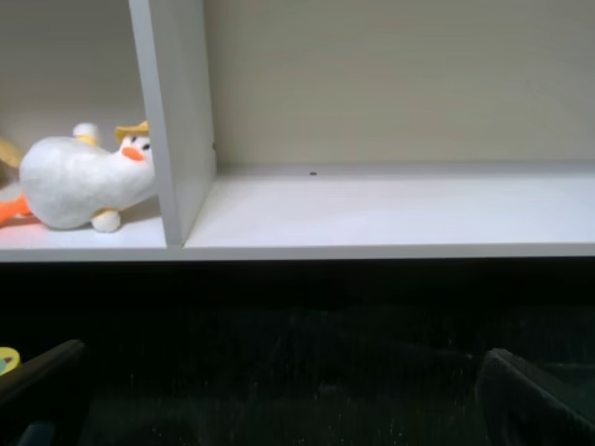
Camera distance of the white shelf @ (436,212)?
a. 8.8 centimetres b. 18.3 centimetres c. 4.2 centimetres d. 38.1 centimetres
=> d
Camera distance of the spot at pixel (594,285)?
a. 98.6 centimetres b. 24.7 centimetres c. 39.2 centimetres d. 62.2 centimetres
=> c
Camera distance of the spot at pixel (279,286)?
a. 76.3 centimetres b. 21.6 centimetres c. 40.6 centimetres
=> c
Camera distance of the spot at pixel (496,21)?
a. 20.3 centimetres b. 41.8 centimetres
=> b
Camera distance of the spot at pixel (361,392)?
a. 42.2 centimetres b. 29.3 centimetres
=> b
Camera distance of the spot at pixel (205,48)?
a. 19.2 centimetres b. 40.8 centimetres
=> b
